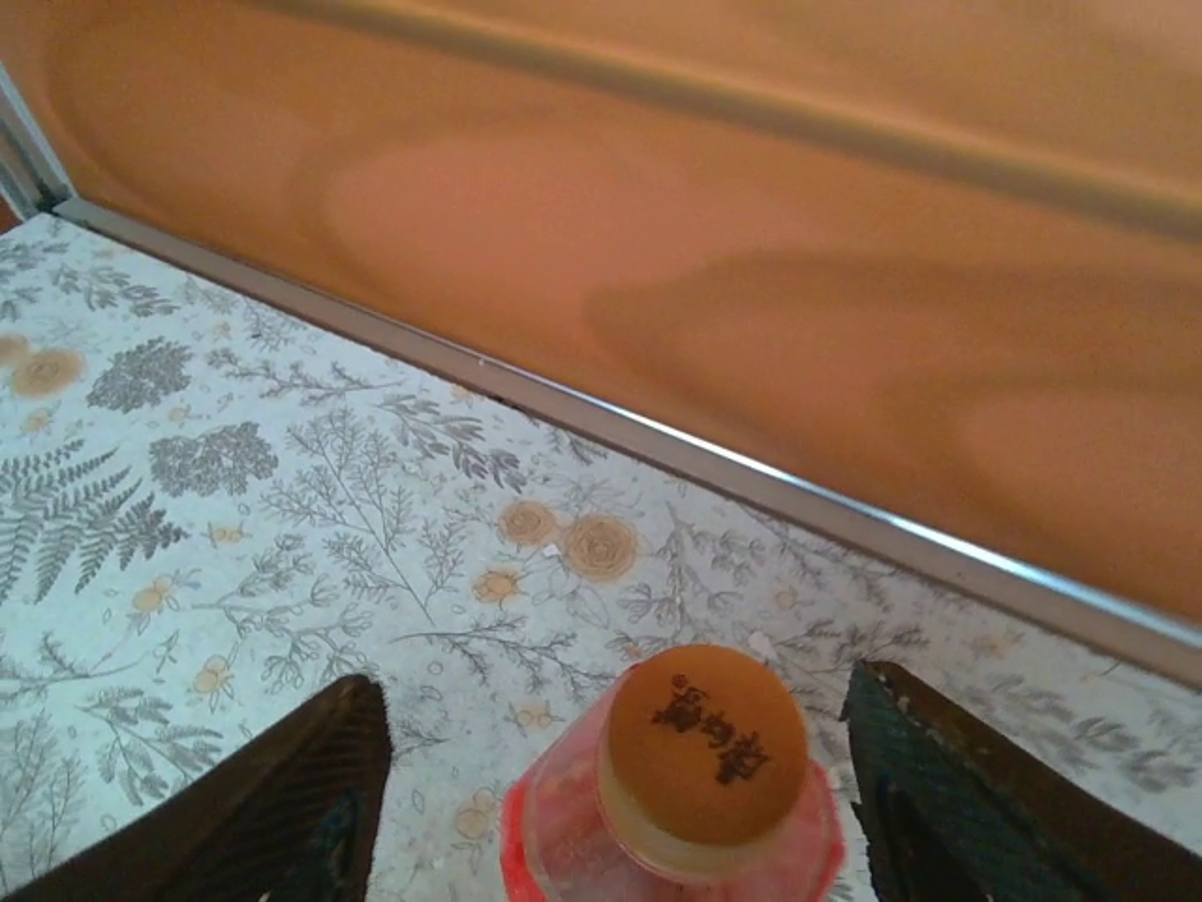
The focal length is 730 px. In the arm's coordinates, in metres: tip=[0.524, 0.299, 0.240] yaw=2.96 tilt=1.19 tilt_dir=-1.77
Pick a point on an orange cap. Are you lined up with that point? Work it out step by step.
Orange cap: pixel (708, 745)
Spot straight below the gripper: (616, 731)
Error right in the picture ≈ 0.013 m
Error up in the picture ≈ -0.002 m
Picture right, in the arm's axes = (cos(yaw), sin(yaw)) = (cos(2.96), sin(2.96)) = (-0.984, 0.181)
Picture up, in the arm's axes = (-sin(yaw), cos(yaw)) = (-0.181, -0.984)
Move = error right × picture right + error up × picture up = 0.013 × (-0.984, 0.181) + (-0.002) × (-0.181, -0.984) = (-0.012, 0.004) m
Goal = tip + move = (0.524, 0.299) + (-0.012, 0.004) = (0.512, 0.303) m
Length of the move = √((-0.012)² + 0.004²) = 0.013 m
Lined up (within 0.02 m)? 0.013 < 0.02, so yes
